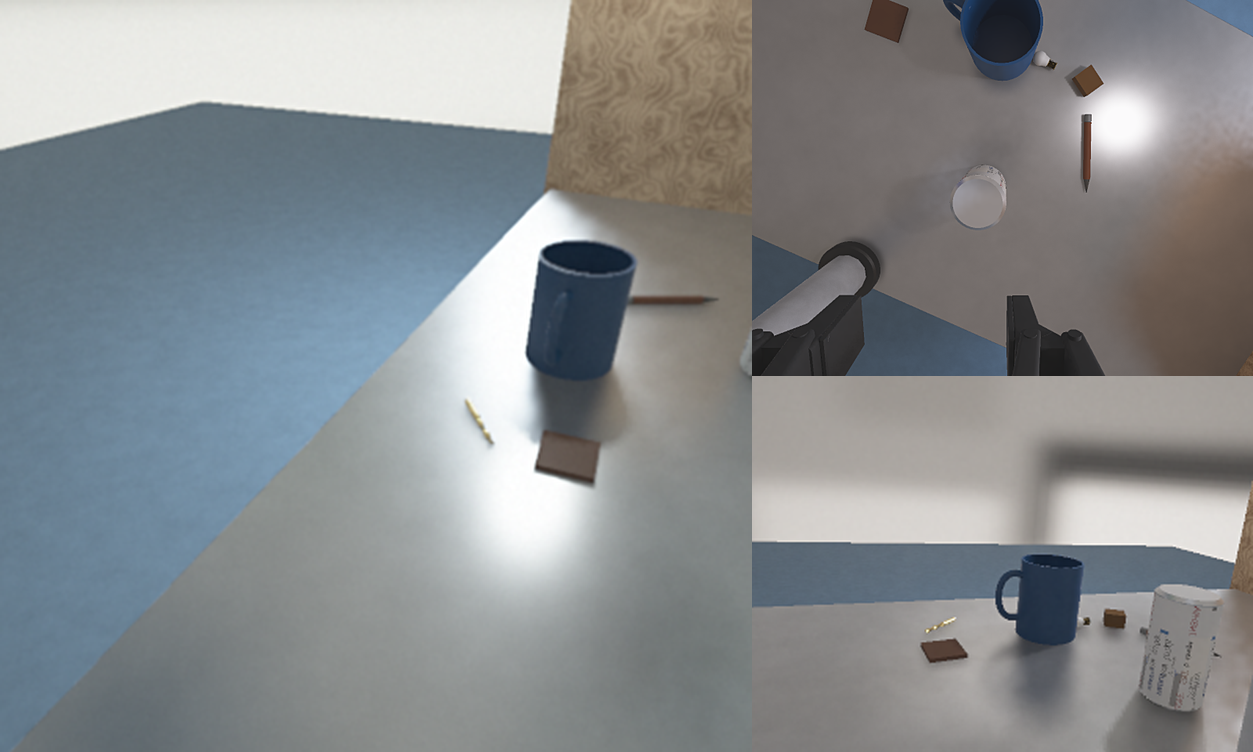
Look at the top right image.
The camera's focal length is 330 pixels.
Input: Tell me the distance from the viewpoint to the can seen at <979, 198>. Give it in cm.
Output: Around 38 centimetres.
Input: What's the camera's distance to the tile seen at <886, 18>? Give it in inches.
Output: Depth: 18 inches.
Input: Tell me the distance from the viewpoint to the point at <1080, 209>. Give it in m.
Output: 0.51 metres.
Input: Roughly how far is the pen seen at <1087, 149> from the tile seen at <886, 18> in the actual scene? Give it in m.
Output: About 0.34 metres apart.
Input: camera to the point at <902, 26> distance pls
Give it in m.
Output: Approximately 0.46 metres.
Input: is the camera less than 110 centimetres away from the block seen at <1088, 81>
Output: Yes
